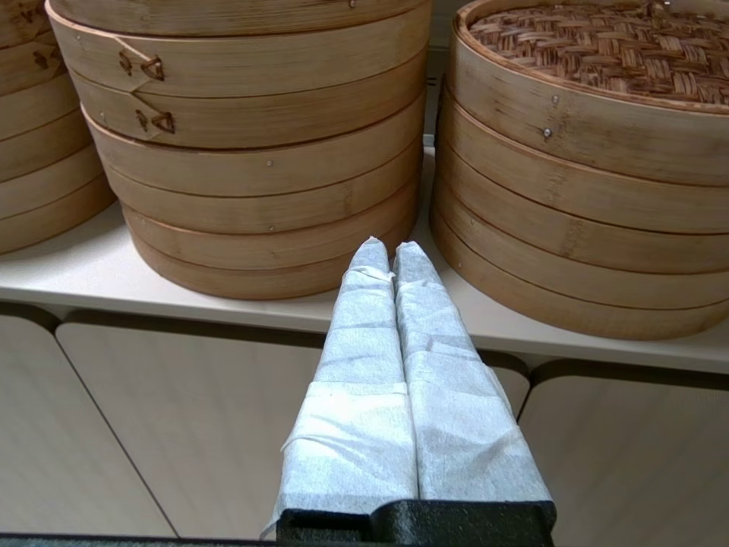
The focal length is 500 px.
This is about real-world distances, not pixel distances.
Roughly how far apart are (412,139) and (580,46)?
126 mm

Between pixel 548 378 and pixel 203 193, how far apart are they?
30.0cm

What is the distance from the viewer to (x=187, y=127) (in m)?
0.302

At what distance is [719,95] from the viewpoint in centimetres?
28.6

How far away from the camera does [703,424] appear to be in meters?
0.409

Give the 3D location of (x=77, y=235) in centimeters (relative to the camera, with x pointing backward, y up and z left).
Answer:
(-46.1, 3.6, 27.5)

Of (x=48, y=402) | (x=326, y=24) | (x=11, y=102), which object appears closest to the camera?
(x=326, y=24)

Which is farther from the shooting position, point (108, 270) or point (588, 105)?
point (108, 270)

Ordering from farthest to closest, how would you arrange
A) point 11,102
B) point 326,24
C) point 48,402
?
point 48,402 > point 11,102 > point 326,24

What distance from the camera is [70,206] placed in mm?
458

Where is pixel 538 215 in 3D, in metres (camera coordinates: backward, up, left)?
(-0.334, 0.039, -0.116)

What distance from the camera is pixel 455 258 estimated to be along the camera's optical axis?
42.5 centimetres

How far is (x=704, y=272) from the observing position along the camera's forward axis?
1.087ft

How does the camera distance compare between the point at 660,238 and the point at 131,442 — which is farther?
the point at 131,442

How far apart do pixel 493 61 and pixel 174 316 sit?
31.0cm

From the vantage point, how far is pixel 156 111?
0.982 ft

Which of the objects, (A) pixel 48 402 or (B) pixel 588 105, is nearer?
(B) pixel 588 105

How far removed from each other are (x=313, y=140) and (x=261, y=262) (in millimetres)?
106

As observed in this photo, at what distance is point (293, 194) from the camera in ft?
1.106

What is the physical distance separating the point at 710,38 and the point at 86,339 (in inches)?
21.54

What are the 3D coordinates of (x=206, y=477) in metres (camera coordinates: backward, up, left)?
(-0.614, -0.259, 0.200)

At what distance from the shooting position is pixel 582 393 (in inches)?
15.93

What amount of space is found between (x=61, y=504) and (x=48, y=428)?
284 millimetres
